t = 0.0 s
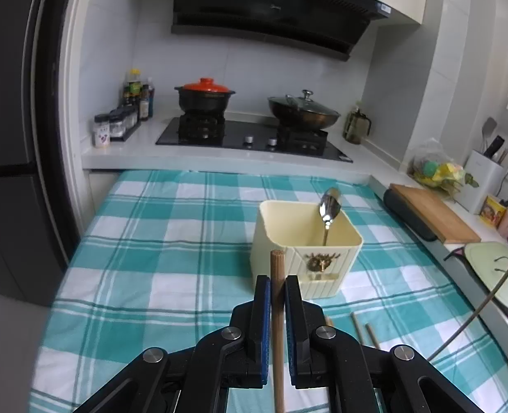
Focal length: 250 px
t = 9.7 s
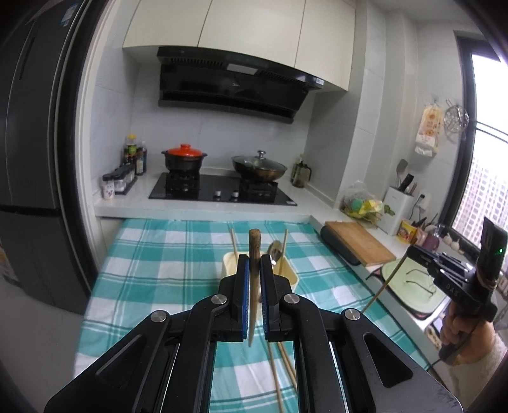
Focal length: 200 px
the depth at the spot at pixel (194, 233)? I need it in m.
0.715
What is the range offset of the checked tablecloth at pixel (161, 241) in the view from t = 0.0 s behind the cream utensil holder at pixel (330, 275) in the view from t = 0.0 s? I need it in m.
0.102
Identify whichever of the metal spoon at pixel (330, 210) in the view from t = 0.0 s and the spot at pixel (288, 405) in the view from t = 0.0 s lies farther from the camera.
metal spoon at pixel (330, 210) in the view from t = 0.0 s
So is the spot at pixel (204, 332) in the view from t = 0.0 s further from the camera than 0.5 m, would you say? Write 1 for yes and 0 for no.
0
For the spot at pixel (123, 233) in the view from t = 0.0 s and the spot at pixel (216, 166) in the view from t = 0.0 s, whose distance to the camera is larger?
spot at pixel (216, 166) in the view from t = 0.0 s
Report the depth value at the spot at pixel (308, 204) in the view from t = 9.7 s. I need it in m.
1.072
